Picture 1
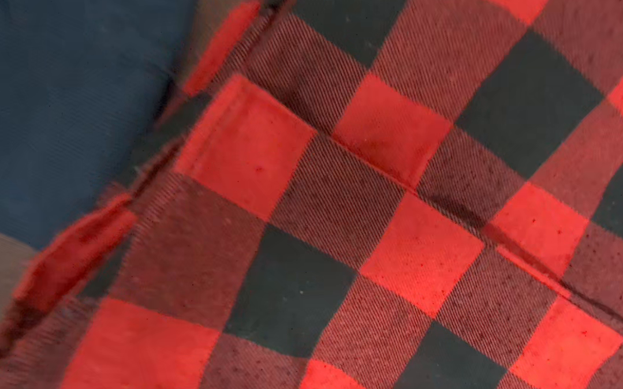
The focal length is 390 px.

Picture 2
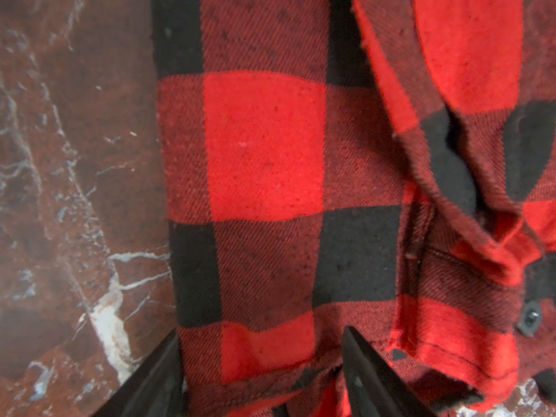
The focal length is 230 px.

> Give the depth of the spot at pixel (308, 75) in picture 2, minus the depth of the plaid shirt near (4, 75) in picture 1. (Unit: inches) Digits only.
-2.6
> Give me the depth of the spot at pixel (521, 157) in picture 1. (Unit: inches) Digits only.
5.6
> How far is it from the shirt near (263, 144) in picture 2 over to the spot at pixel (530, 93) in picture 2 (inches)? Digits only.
3.7
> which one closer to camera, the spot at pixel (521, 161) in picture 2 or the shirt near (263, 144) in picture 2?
shirt near (263, 144) in picture 2
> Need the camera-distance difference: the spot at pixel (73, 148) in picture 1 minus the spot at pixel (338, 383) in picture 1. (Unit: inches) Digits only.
-0.9
